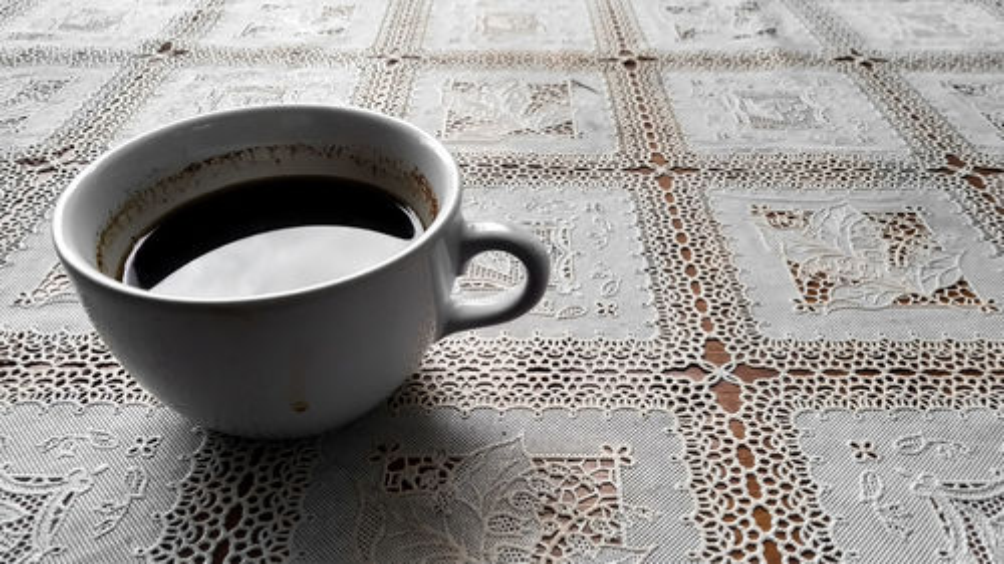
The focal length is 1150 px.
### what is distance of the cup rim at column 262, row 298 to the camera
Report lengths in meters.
0.242m.

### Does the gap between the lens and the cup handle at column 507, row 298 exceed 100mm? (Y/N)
Y

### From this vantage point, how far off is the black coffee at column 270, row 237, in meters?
Looks like 0.298m.

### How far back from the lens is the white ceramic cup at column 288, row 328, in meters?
0.247m or so.

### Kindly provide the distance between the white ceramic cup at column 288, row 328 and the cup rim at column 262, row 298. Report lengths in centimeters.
Approximately 1.0cm.

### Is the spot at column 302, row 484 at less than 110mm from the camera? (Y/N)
N

